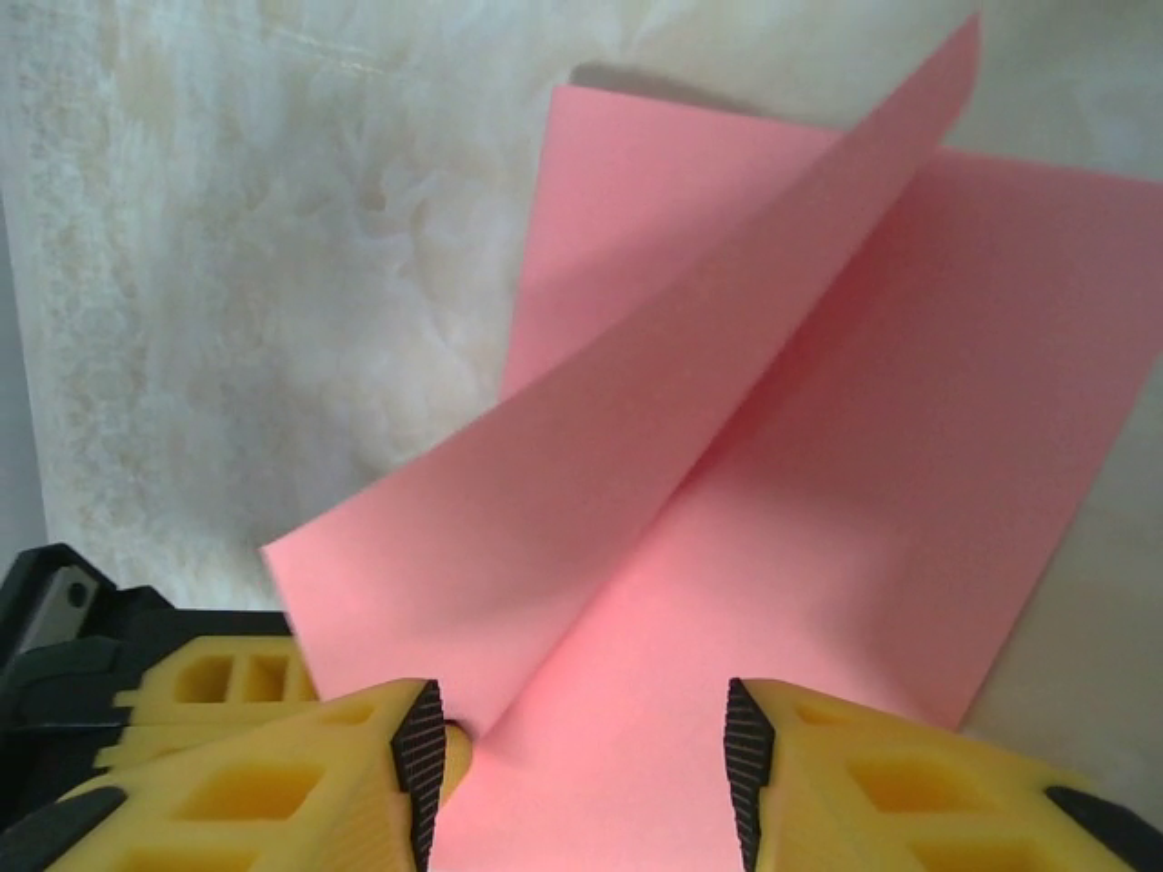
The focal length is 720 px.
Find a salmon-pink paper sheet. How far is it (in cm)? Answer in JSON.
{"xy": [825, 373], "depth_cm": 10.1}
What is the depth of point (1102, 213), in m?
0.077
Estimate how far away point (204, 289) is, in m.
0.270
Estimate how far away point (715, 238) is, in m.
0.111
